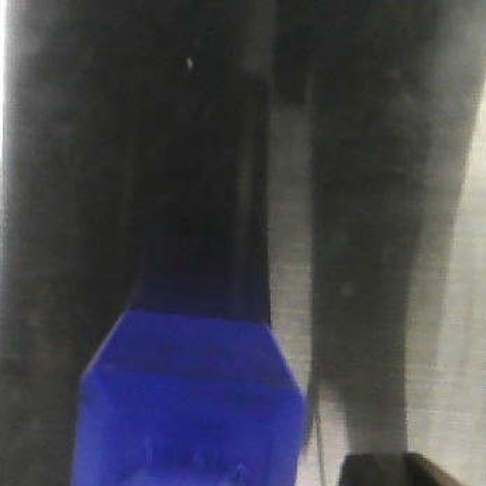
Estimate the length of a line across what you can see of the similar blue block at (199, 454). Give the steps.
Real size: about 4.0 cm
Edge pixels: (76, 442), (296, 465)
Apparent size = sqrt((296 - 76)^2 + (465 - 442)^2) = 221 px
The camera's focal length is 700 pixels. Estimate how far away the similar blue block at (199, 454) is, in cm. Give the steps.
Depth = focal length * real size / apparent size = 700 * 4.0 / 221 = 12.7 cm
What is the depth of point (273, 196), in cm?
18.0
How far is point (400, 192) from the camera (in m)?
0.178
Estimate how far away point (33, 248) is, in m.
0.187
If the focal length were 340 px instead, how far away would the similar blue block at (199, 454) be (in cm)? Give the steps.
Depth = focal length * real size / apparent size = 340 * 4.0 / 221 = 6.2 cm
